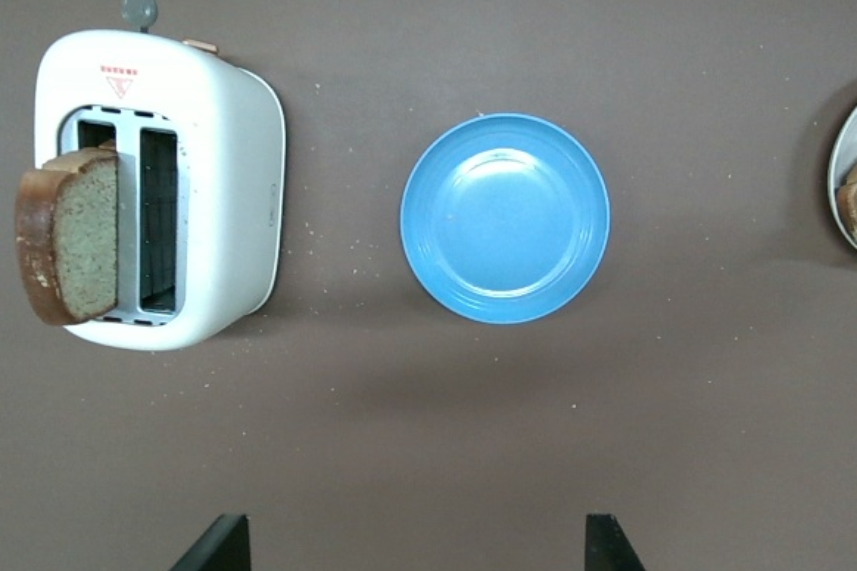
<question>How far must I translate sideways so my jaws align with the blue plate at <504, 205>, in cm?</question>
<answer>6 cm to the right</answer>
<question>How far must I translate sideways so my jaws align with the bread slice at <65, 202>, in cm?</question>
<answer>22 cm to the left</answer>
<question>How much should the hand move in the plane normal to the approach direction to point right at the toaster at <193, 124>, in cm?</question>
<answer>17 cm to the left, 17 cm up</answer>
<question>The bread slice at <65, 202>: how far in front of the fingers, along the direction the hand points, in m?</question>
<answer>0.18 m</answer>
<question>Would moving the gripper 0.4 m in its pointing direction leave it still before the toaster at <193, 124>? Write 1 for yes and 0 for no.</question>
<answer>0</answer>
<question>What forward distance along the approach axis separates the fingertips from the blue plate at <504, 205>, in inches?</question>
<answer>16 in</answer>
